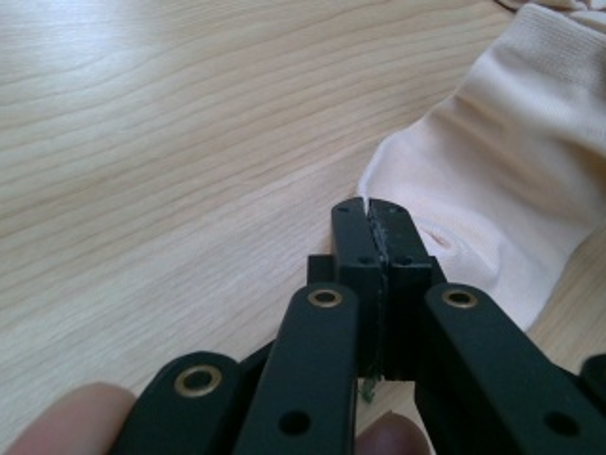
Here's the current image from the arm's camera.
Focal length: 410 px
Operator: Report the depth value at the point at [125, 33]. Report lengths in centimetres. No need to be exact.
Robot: 16
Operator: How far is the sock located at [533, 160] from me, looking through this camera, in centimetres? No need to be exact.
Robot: 14
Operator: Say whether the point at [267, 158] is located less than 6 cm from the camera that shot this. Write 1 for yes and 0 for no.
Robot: 0
